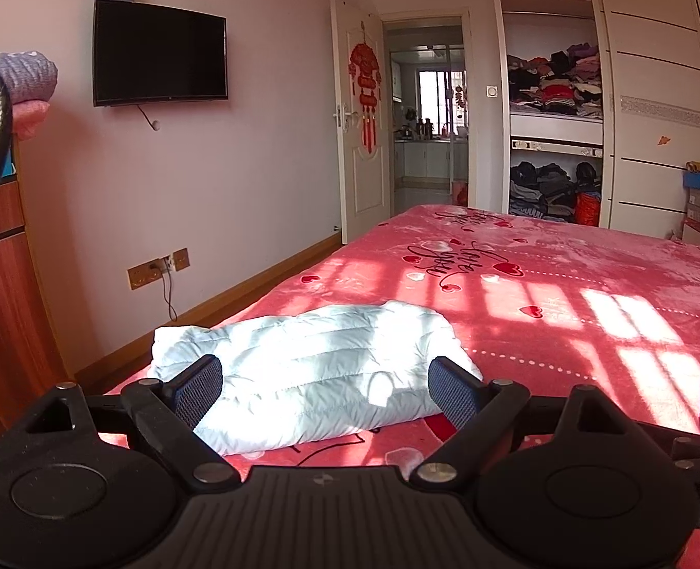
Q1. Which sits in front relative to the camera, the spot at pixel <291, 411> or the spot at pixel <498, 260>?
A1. the spot at pixel <291, 411>

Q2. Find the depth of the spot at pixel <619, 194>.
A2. approximately 1.98 metres

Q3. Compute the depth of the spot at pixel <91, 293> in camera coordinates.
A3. approximately 1.16 metres

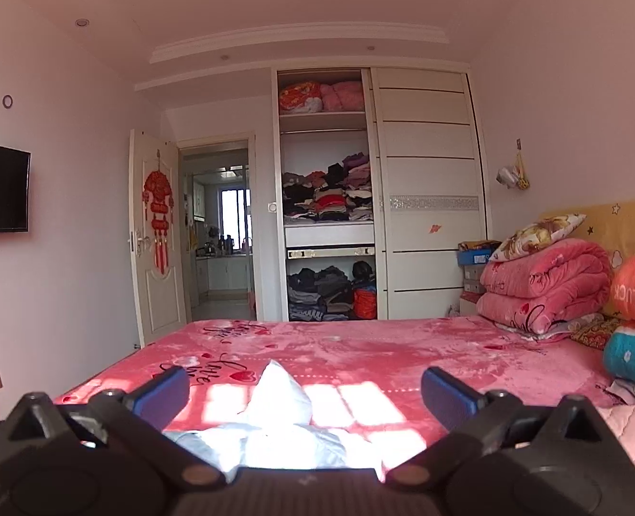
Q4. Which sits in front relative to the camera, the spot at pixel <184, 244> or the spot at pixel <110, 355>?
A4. the spot at pixel <110, 355>

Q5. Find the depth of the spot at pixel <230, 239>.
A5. approximately 4.08 metres

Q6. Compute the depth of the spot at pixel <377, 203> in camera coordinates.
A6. approximately 2.53 metres

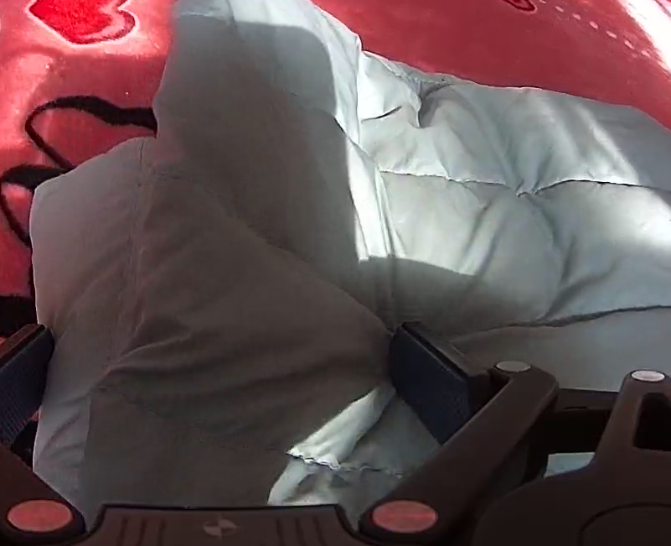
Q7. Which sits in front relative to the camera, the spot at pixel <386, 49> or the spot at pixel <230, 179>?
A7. the spot at pixel <230, 179>

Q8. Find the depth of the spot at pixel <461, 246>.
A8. approximately 0.16 metres

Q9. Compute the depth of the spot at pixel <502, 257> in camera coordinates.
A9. approximately 0.16 metres

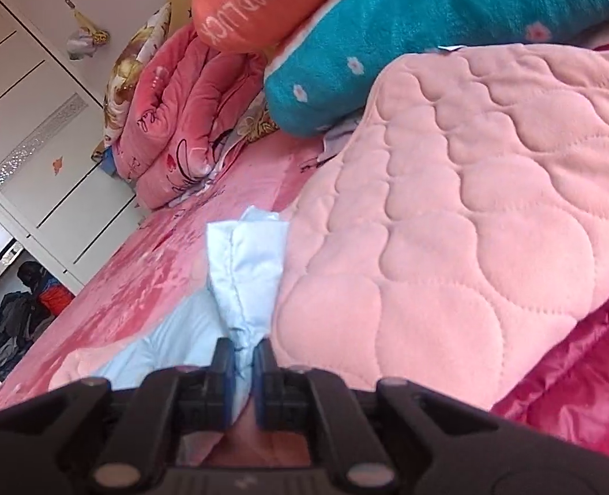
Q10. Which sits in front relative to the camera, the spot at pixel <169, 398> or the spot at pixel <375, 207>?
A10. the spot at pixel <169, 398>

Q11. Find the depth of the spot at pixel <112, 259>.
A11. approximately 1.33 metres

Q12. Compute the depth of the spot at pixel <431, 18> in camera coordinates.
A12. approximately 0.35 metres

